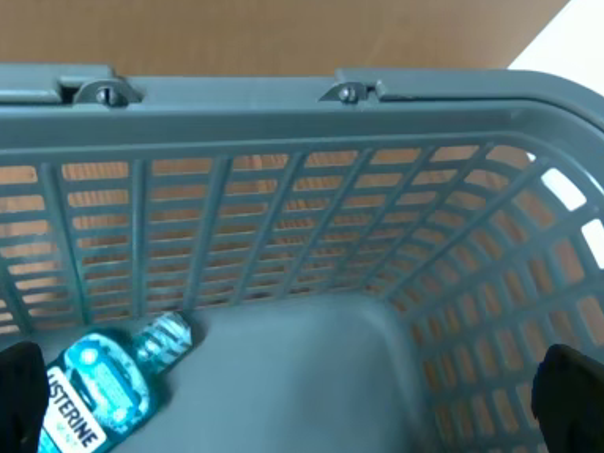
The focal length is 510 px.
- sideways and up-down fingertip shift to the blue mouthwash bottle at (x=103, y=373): Left by 11.9 cm; down by 18.0 cm
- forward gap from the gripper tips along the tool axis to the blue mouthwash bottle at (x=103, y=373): 17.6 cm
